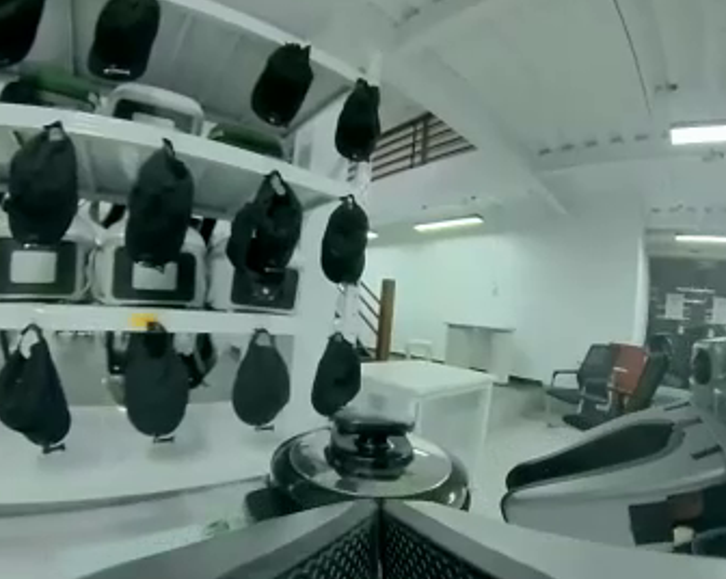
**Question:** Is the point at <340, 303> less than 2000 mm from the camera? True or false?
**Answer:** true

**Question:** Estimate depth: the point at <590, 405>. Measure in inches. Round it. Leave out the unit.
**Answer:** 103

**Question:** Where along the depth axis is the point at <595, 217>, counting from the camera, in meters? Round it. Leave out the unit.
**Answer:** 3.72

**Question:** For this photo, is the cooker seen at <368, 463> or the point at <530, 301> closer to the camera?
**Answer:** cooker seen at <368, 463>

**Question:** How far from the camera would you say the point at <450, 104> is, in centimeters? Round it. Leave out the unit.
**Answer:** 229

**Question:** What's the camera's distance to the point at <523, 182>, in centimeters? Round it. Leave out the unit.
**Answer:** 363

